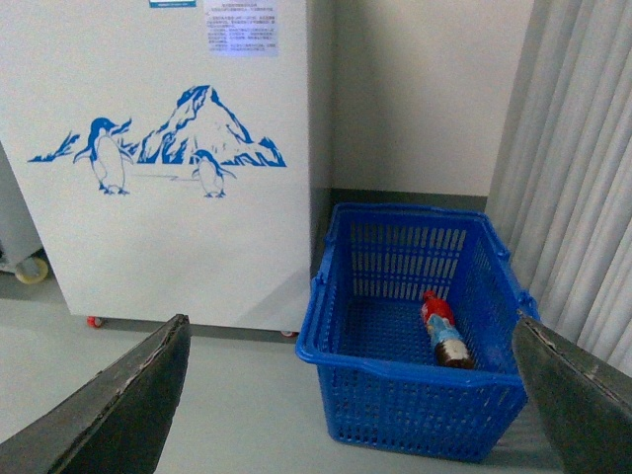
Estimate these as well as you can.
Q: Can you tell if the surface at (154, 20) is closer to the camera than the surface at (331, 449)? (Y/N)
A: Y
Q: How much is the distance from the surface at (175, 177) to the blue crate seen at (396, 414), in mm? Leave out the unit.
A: 504
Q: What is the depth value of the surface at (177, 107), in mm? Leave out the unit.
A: 574
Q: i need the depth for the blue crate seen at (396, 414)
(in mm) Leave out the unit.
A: 585
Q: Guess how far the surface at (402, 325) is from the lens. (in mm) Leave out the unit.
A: 856
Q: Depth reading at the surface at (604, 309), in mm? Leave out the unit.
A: 581
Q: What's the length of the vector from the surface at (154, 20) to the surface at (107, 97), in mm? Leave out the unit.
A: 136
